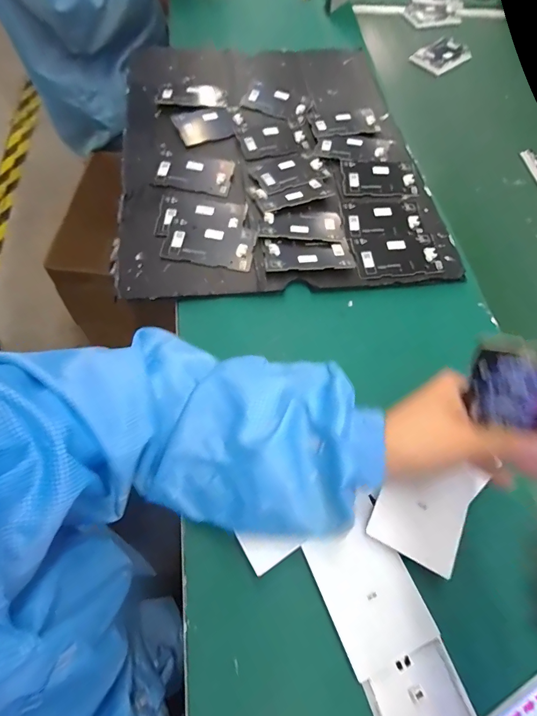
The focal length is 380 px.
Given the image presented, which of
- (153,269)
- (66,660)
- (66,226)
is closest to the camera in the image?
(66,660)

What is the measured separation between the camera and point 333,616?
279 millimetres

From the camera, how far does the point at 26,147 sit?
1.590m

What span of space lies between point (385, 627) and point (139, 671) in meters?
0.198

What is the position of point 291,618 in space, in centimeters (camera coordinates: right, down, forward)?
(1.8, 20.3, 29.4)

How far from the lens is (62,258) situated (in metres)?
0.711

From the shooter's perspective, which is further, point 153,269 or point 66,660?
point 153,269

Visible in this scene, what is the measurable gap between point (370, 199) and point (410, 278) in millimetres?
131

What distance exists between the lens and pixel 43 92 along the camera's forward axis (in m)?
0.768

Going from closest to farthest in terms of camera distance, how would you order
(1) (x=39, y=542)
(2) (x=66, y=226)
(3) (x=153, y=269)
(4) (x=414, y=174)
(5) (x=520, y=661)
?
(1) (x=39, y=542) < (5) (x=520, y=661) < (3) (x=153, y=269) < (4) (x=414, y=174) < (2) (x=66, y=226)

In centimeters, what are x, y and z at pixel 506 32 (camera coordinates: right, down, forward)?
(48.6, -66.7, 77.1)

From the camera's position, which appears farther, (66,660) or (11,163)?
(11,163)

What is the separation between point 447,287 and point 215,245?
0.268 meters

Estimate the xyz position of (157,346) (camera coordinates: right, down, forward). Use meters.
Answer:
(-0.092, -0.009, 0.312)

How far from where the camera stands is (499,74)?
2.274 feet

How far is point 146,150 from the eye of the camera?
49.4cm

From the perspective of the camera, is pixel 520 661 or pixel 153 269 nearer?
pixel 520 661

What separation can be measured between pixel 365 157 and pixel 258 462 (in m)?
0.459

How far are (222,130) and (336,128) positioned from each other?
0.166m

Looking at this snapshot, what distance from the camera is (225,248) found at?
1.398ft

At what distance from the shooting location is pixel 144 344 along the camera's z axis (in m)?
0.307

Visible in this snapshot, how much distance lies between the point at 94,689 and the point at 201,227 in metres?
0.406

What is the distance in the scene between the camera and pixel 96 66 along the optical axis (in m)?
0.789
